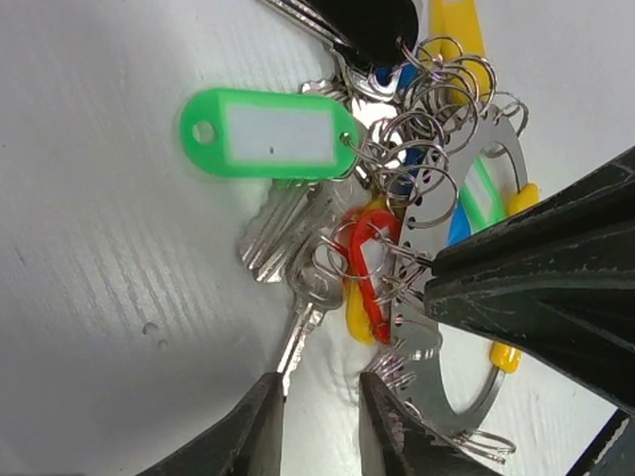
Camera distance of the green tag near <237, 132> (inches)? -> Its depth is about 5.2 in.
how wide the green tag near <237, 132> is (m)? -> roughly 0.022 m
